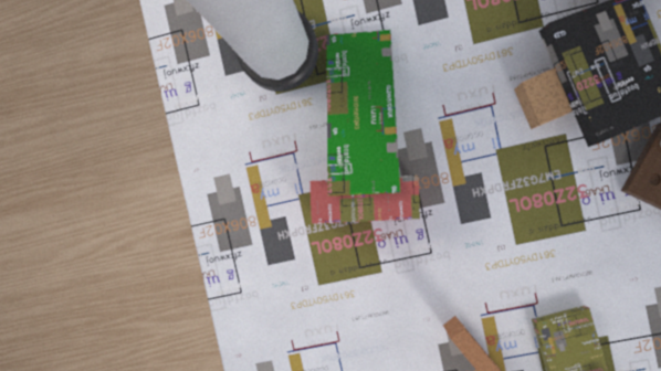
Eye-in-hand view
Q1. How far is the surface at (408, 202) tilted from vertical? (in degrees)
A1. 90 deg

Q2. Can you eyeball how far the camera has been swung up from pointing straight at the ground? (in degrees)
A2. 6 deg

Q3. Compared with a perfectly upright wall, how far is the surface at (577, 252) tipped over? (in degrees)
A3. 90 deg

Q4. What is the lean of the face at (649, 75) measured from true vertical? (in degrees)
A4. 74 deg

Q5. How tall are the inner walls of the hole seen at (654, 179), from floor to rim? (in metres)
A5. 0.004 m

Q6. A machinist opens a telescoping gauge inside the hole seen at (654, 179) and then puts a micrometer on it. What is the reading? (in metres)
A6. 0.012 m

